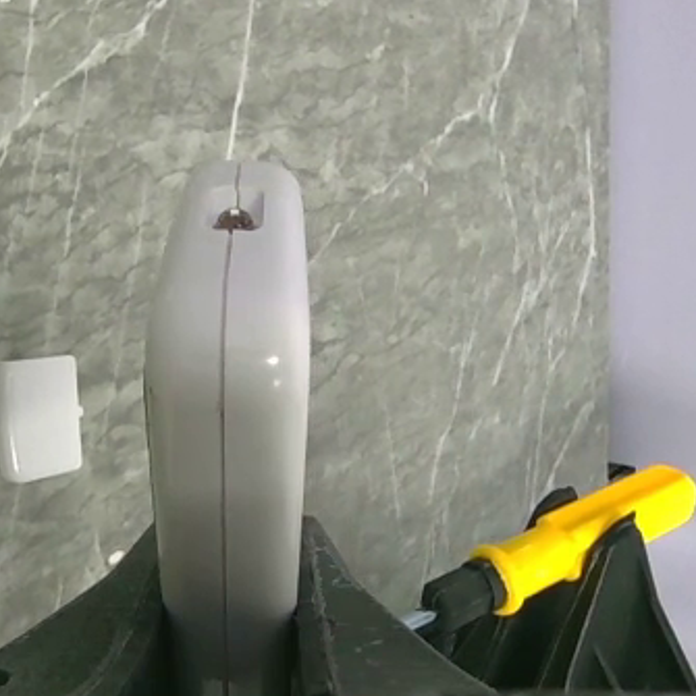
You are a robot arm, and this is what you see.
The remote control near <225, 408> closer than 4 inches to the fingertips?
Yep.
